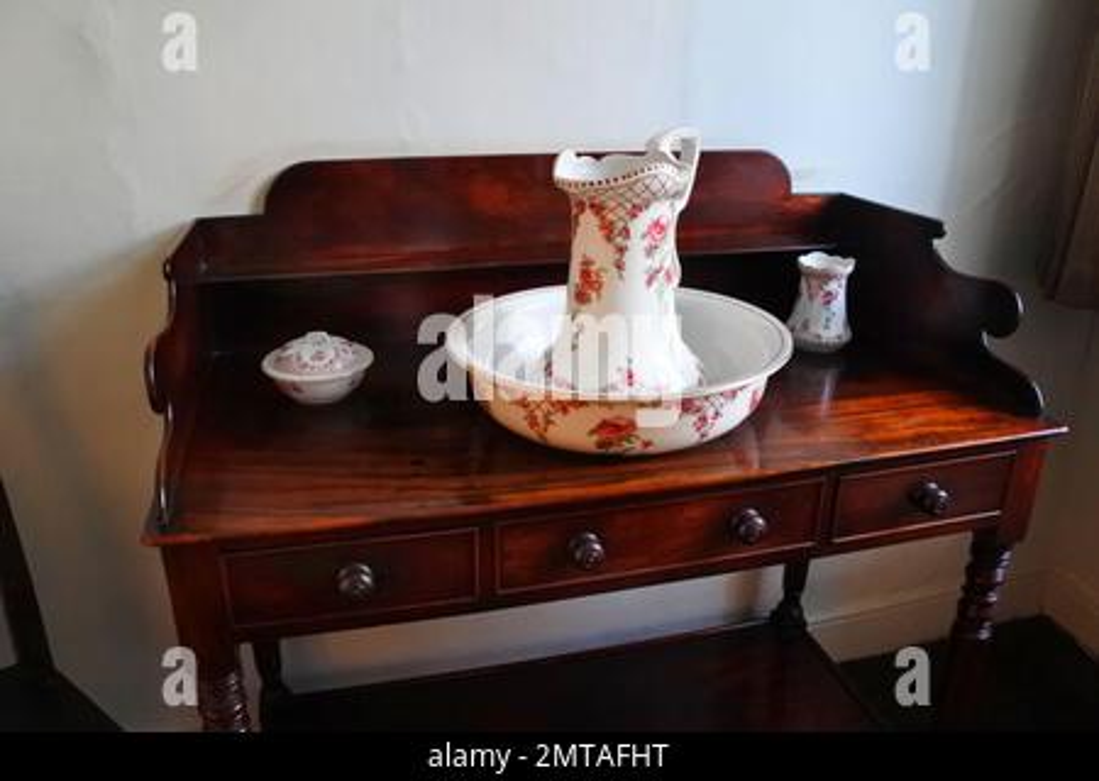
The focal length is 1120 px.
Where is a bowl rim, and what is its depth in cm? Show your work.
Location: (565, 394)
Edges: (448, 350), (792, 355)
Size in pixels = sqrt((792 - 448)^2 + (355 - 350)^2) = 344 px
True size ≈ 39.2 cm
Depth = focal length * true size / size in pixels = 1120 * 39.2 / 344 = 127.6 cm
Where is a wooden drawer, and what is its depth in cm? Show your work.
Location: (655, 538)
Edges: (496, 562), (816, 511)
Size in pixels = sqrt((816 - 496)^2 + (562 - 511)^2) = 324 px
True size ≈ 35.9 cm
Depth = focal length * true size / size in pixels = 1120 * 35.9 / 324 = 124.1 cm
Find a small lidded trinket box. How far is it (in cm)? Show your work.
Location: (318, 367)
Edges: (264, 372), (372, 362)
Size in pixels = sqrt((372 - 264)^2 + (372 - 362)^2) = 108 px
True size ≈ 13.0 cm
Depth = focal length * true size / size in pixels = 1120 * 13.0 / 108 = 134.8 cm
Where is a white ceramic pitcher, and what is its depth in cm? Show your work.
Location: (626, 269)
Edges: (616, 394), (653, 137)
Size in pixels = sqrt((653 - 616)^2 + (394 - 137)^2) = 260 px
True size ≈ 28.8 cm
Depth = focal length * true size / size in pixels = 1120 * 28.8 / 260 = 124.1 cm
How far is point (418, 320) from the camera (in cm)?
152.3
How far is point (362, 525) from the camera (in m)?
1.14
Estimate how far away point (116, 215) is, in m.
1.41
